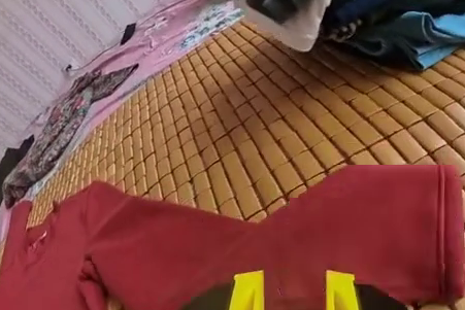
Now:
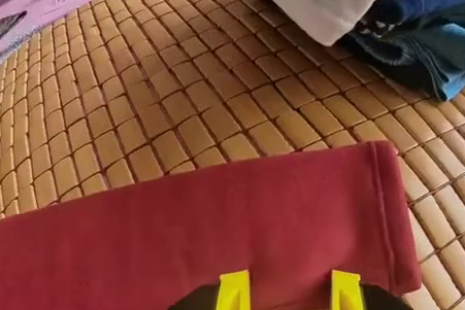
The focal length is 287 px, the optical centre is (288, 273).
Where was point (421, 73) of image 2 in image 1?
[401, 55]
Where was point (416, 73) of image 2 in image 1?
[398, 56]
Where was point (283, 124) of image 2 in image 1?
[306, 109]
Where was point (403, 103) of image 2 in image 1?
[392, 79]
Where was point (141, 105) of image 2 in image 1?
[224, 114]
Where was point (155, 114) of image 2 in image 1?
[231, 118]
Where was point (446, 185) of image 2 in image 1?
[421, 123]
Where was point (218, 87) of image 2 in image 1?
[269, 96]
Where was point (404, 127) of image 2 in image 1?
[390, 93]
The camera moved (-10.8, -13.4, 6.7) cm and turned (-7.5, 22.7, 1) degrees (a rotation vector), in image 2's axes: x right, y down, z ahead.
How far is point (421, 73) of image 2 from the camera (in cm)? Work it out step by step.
Same point in image 1: (401, 55)
Lens distortion: too large to triangulate
Estimated depth ≈ 22.9 cm
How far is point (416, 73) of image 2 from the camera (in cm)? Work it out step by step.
Same point in image 1: (398, 56)
Lens distortion: too large to triangulate
Estimated depth ≈ 23.3 cm
